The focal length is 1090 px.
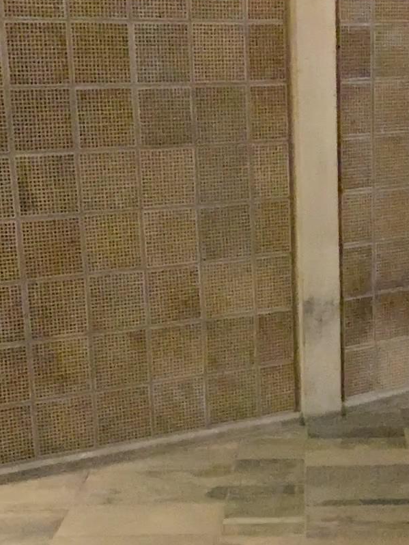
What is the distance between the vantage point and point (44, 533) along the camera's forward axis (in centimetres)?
397

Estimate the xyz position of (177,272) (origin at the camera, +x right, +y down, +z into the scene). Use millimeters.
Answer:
(-115, 1, 4717)

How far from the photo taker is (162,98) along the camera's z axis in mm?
4559

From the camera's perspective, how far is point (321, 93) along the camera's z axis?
482 cm

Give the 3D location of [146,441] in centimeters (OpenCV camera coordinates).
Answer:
(-25, 74, 478)

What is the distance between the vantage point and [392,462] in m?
4.48

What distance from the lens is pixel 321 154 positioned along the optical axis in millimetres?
4869

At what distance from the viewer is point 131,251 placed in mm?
4620

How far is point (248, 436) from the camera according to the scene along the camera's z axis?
15.9 ft

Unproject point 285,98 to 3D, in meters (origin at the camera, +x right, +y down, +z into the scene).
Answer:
(0.35, -0.77, 4.79)

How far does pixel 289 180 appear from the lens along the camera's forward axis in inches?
191

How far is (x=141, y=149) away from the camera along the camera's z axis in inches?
180
